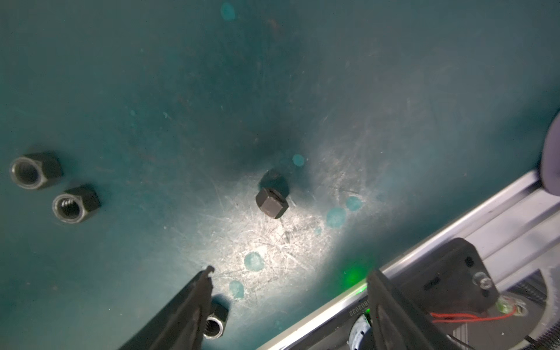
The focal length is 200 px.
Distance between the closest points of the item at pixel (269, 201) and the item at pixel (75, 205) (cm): 11.7 cm
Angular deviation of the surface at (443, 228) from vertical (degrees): 90 degrees
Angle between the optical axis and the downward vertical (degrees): 13 degrees
